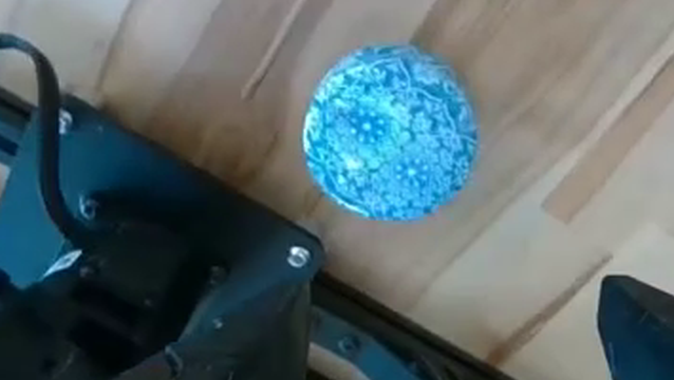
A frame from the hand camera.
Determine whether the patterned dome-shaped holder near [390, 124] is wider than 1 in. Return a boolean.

True

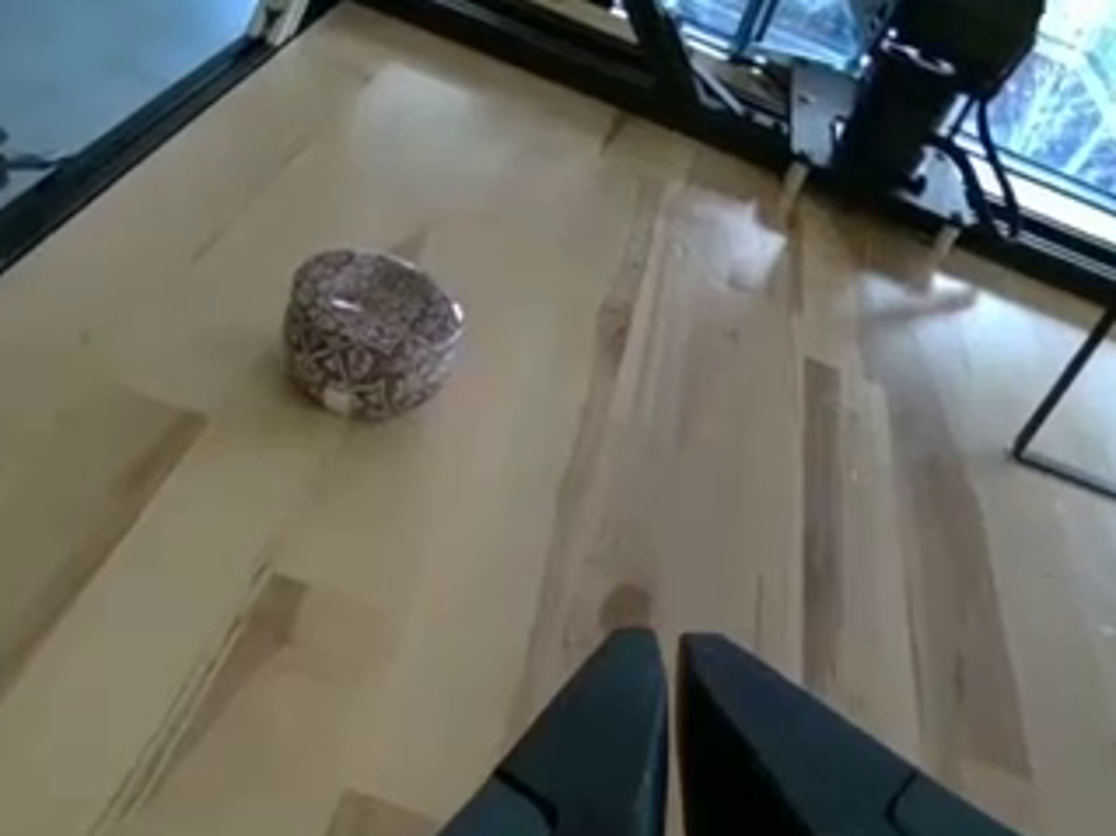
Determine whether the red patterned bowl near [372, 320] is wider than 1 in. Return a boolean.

True

